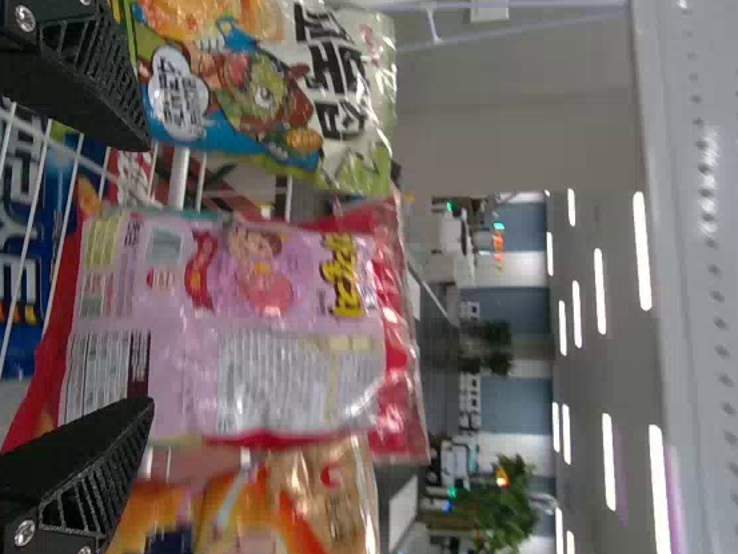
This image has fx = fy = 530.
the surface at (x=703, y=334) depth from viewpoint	30.7 centimetres
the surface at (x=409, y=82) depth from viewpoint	167.1 centimetres
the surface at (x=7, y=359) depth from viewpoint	33.3 centimetres
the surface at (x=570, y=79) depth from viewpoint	154.7 centimetres
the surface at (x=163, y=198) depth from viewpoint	41.2 centimetres
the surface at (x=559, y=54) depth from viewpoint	150.5 centimetres
